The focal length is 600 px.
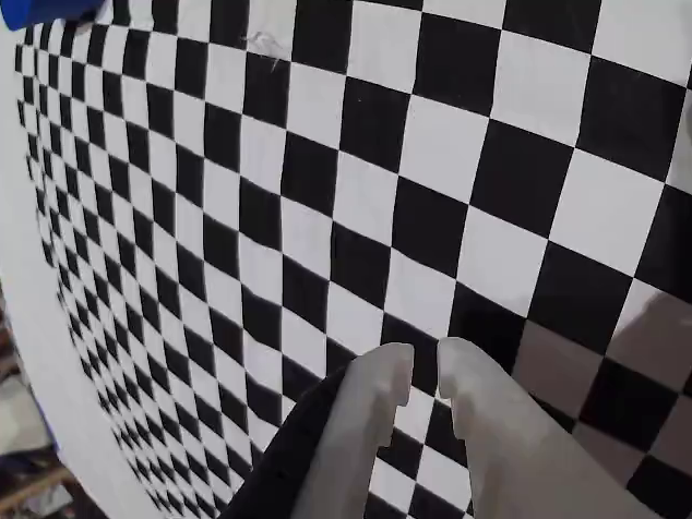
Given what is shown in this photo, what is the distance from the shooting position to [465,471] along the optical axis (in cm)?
16.3

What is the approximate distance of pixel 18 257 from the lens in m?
0.46

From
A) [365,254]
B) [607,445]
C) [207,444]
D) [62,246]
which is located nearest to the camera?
[607,445]

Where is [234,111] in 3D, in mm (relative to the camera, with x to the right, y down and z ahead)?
(-35, -45, 176)

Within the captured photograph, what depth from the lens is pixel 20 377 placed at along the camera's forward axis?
1.28 meters

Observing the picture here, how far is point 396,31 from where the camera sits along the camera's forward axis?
0.419ft

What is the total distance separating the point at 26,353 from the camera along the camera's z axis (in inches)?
23.61

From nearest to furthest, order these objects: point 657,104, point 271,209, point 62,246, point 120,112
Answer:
point 657,104
point 271,209
point 120,112
point 62,246

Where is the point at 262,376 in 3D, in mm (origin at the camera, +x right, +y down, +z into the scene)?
(-32, 44, 220)

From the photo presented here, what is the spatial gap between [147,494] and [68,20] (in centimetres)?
35.7

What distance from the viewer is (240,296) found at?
20.7cm

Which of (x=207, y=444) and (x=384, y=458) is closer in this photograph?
(x=384, y=458)

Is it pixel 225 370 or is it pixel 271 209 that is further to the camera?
pixel 225 370

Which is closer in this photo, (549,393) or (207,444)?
(549,393)

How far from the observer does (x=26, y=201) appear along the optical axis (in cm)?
38.8

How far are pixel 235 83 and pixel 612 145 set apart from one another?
0.11 m

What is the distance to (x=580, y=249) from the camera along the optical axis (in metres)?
0.12

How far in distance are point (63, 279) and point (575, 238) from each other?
343mm

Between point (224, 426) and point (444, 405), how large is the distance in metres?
0.14

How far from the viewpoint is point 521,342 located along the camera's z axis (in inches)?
5.29

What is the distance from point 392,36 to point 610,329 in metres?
0.08

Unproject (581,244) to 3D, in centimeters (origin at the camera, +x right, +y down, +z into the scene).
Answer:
(4.8, -0.3, 11.5)
